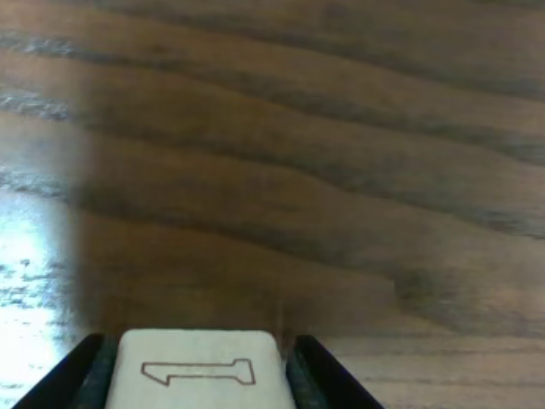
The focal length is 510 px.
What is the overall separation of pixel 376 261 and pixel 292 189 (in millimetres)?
22

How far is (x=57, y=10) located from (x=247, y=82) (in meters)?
0.03

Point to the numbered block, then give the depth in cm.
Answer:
[197,370], 8.2 cm

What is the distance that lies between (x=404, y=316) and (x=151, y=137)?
0.197 feet

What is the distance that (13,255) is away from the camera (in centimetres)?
8.9

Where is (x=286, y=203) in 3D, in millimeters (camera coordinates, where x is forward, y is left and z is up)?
(95, -2, 0)

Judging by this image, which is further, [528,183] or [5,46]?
[528,183]

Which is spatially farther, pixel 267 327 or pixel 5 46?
pixel 267 327

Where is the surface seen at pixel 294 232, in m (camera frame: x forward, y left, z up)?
(0.097, -0.004, -0.005)

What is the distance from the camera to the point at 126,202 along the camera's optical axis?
0.296 ft

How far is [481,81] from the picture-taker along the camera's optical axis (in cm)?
9.5

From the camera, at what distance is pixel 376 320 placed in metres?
0.10

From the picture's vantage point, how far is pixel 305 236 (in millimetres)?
98

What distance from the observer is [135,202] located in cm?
9.0

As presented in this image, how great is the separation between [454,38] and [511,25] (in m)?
0.01

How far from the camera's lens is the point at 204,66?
86 mm

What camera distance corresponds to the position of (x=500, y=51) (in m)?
0.10
